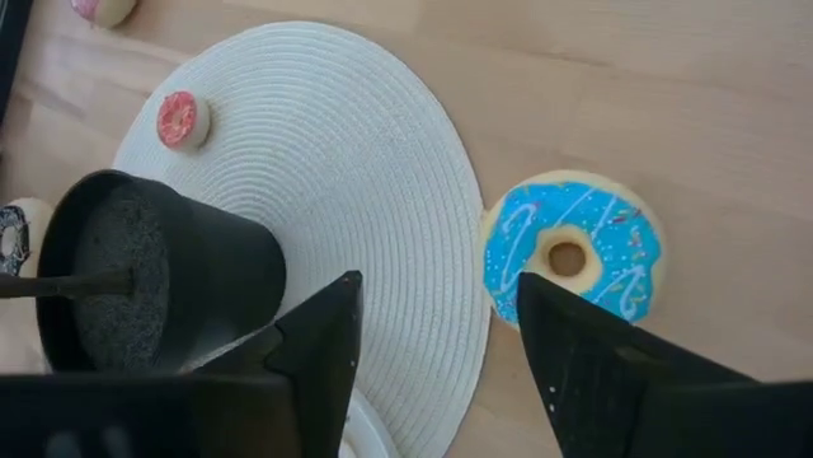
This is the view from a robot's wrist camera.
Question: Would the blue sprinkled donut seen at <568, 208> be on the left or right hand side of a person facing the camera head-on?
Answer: left

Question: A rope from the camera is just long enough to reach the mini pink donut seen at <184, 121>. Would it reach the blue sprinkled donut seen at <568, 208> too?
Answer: yes

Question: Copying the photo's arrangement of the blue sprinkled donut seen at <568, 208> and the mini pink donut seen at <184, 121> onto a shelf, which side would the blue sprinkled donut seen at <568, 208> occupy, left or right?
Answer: right

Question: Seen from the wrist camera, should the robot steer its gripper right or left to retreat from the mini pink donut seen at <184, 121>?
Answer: right

